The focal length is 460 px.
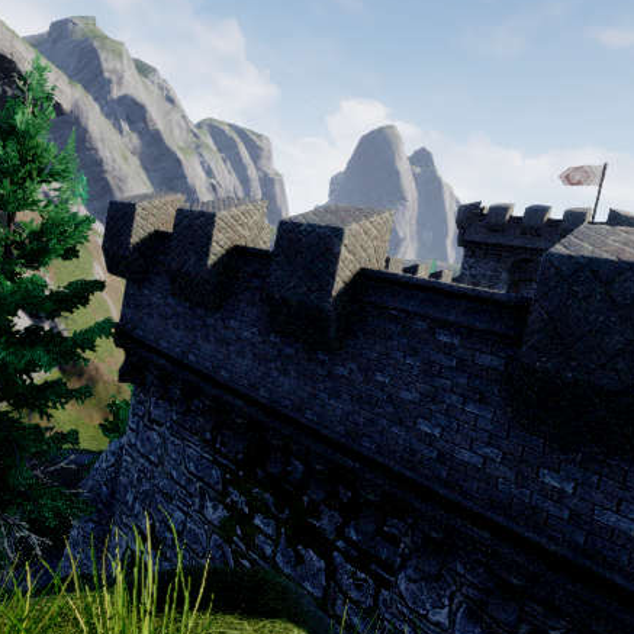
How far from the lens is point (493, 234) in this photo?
113 ft

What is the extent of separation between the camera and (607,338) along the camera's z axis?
4.45 metres

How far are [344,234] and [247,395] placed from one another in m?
3.52

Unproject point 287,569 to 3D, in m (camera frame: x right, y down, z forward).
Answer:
(-0.51, 4.35, 8.27)

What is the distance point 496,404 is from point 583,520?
139cm

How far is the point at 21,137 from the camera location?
9.08 m

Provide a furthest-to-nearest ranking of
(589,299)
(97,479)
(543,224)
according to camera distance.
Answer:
1. (543,224)
2. (97,479)
3. (589,299)

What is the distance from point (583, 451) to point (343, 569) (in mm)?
4307

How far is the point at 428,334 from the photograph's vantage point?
20.3ft

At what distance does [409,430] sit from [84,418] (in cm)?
4540

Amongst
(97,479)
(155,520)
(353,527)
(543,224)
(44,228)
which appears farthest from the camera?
(543,224)

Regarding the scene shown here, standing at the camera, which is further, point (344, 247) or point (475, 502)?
point (344, 247)

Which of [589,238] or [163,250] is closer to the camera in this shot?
[589,238]

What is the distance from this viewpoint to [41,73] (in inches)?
363

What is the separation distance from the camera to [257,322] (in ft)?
27.2

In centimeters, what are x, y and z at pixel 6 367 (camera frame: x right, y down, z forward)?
(-597, 96, 882)

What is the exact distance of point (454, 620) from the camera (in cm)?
637

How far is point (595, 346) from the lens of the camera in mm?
4509

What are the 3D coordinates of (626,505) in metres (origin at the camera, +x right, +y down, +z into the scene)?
(3.04, 1.85, 4.78)

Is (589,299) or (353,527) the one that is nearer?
(589,299)

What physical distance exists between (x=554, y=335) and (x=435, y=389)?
1764 millimetres

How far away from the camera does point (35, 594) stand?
4083mm

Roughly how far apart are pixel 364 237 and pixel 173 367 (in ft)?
18.0
